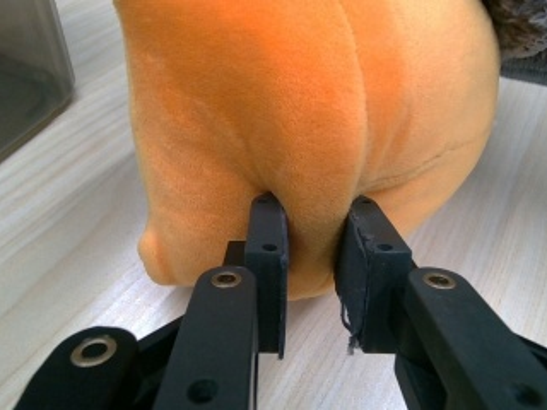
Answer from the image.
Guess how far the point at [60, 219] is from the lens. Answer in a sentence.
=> The point at [60, 219] appears at a camera distance of 0.163 m.
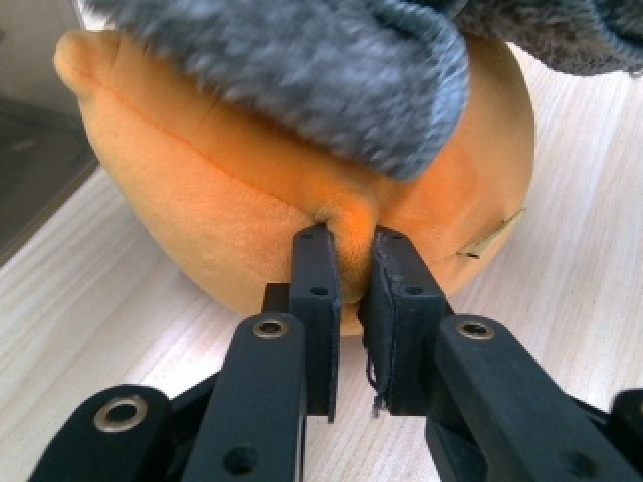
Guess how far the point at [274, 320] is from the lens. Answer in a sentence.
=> The point at [274, 320] appears at a camera distance of 0.074 m.
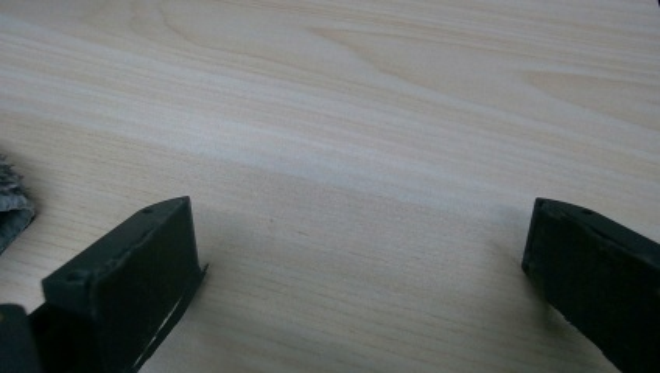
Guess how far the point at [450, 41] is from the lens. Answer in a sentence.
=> The point at [450, 41] appears at a camera distance of 0.141 m.
